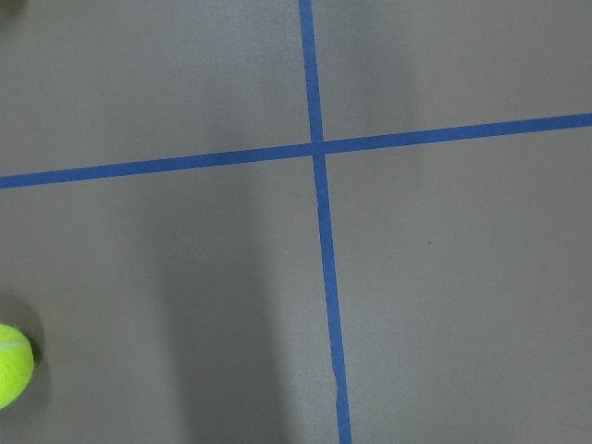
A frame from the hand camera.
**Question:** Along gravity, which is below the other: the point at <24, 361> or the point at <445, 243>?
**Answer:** the point at <445, 243>

